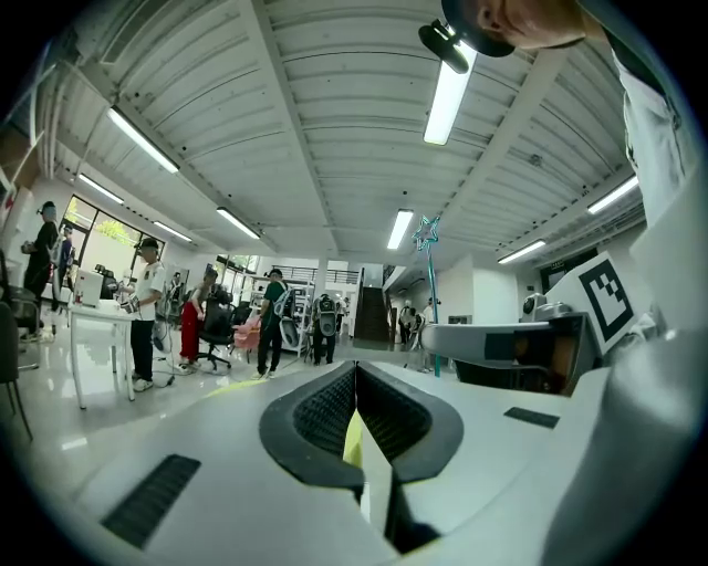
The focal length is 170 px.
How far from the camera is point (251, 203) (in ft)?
9.34

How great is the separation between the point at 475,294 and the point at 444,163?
3143 mm

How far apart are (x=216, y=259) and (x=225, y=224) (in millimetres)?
2342

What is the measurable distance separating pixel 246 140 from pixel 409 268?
4.70m

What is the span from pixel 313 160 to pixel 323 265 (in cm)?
314.3

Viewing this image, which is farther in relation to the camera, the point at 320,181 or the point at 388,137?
the point at 320,181

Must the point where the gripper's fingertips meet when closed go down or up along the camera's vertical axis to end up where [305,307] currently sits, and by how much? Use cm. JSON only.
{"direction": "down", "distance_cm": 63.7}

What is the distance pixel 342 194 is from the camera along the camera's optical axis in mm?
2539

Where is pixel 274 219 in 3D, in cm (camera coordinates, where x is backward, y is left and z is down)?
(-342.1, 176.2, -137.4)

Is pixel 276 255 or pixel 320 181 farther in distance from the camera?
pixel 276 255

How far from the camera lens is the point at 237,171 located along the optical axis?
199.0 centimetres

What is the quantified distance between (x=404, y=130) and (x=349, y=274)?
428.4 cm

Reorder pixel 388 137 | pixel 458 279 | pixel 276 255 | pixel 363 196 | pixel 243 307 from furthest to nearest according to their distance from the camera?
1. pixel 276 255
2. pixel 458 279
3. pixel 243 307
4. pixel 363 196
5. pixel 388 137

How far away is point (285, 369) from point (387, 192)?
11.779 feet

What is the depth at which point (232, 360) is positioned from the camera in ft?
8.73

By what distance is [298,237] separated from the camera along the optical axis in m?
4.24

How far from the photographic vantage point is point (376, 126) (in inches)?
53.82

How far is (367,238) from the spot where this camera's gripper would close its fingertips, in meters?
4.06

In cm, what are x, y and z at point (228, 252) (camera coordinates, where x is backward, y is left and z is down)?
(-471.4, 411.2, -92.5)

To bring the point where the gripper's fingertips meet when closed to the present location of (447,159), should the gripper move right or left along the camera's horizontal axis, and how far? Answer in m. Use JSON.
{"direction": "right", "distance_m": 1.136}

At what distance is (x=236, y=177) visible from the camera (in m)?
2.10

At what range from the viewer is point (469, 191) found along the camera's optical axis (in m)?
1.84

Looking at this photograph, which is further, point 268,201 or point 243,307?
point 243,307

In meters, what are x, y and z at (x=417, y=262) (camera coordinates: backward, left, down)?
(-4.735, -1.884, -0.536)

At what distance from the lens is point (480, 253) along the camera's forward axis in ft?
12.17

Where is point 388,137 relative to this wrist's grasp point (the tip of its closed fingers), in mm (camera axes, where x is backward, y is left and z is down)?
(-1373, -377, -1625)

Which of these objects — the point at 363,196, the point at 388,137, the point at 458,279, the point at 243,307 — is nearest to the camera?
the point at 388,137
